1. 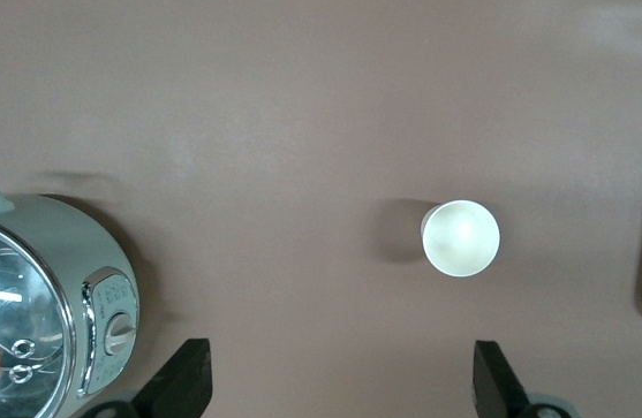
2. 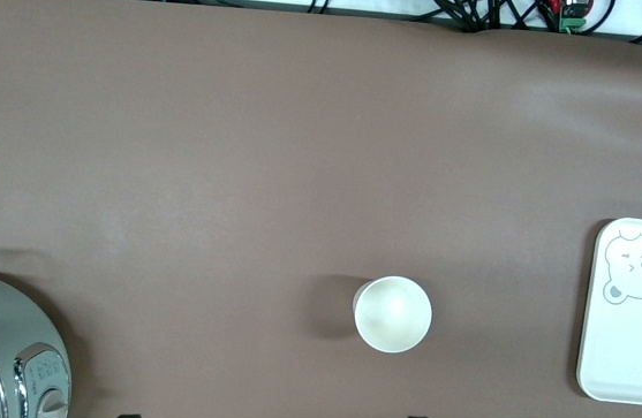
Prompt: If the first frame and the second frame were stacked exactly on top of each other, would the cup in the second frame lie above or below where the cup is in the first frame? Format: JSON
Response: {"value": "below"}

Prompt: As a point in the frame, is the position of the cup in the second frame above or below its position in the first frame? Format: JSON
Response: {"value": "below"}

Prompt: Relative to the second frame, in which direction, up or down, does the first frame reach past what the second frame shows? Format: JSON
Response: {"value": "down"}

